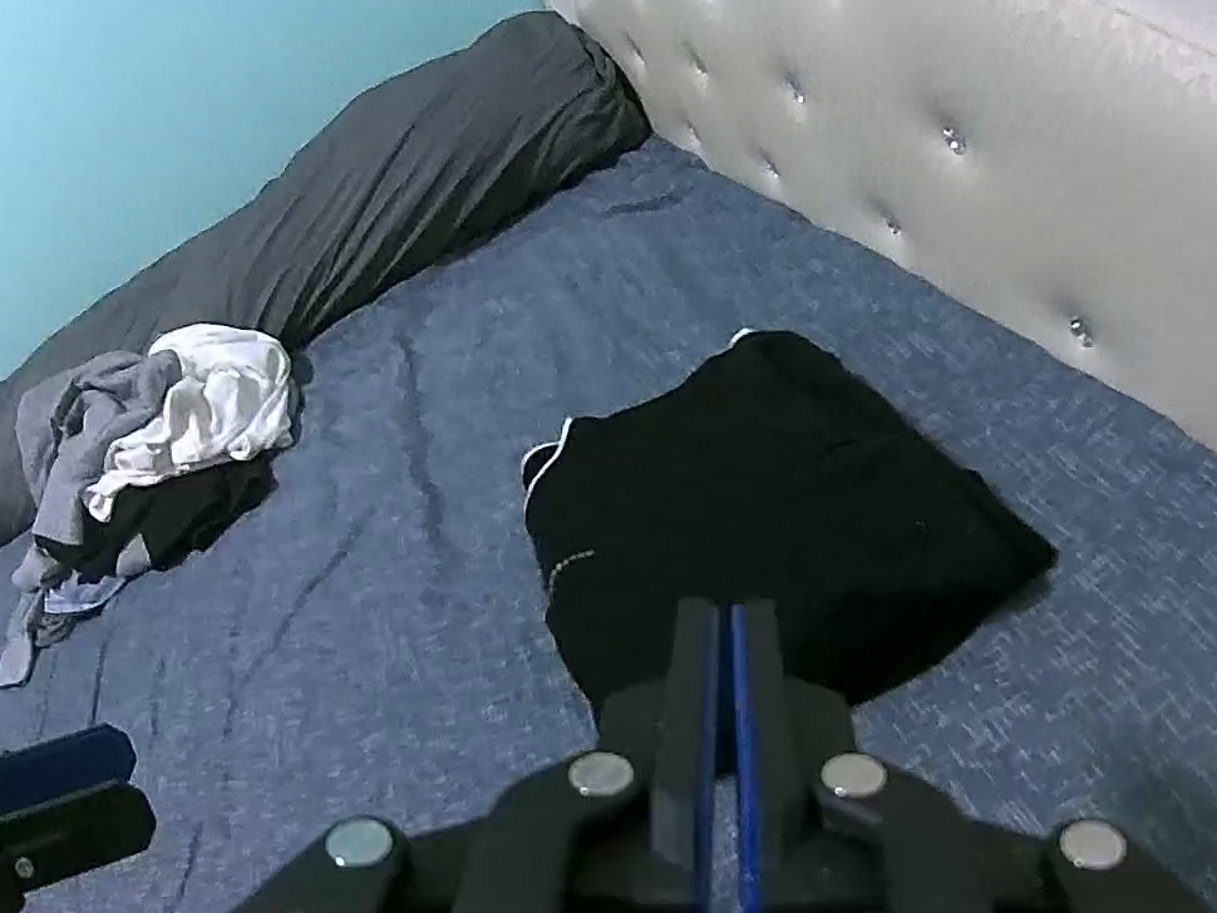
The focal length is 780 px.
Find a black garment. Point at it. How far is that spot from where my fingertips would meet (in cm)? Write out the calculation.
Where the fingertips would meet: at (726, 641), depth ≈ 12.9 cm
Black garment: at (774, 479), depth ≈ 38.8 cm
Forward = object depth − fingertip depth = 38.8 − 12.9 = 25.9 cm
Right of the fingertips ≈ 2.6 cm
Down from the fingertips ≈ -1.1 cm
Total distance = √(forward² + right² + down²) = √(25.9² + 2.6² + (-1.1)²) = 26.1 cm
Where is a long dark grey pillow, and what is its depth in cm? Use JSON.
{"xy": [454, 146], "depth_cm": 88.6}
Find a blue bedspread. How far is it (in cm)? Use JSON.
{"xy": [1207, 677], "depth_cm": 27.3}
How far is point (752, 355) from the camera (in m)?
0.49
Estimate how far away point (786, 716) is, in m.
0.09
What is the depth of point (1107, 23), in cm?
27.9
